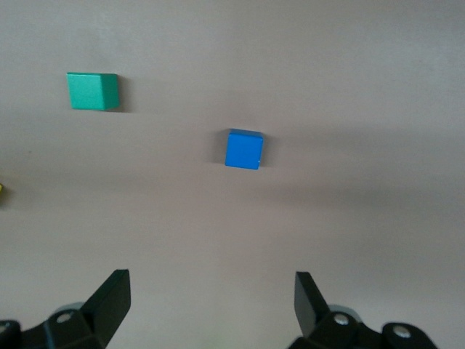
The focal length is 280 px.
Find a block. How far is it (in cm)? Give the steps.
Pixel: (92, 90)
Opposite edges: (92, 109), (93, 72)
Span in pixels = √((93 − 92)² + (109 − 72)²) = 37 px
True span ≈ 4.9 cm
Depth = focal length × true span ÷ span in pixels = 280 × 4.9 ÷ 37 = 37.1 cm
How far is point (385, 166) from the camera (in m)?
0.455
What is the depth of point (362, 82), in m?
0.414
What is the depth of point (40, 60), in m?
0.420
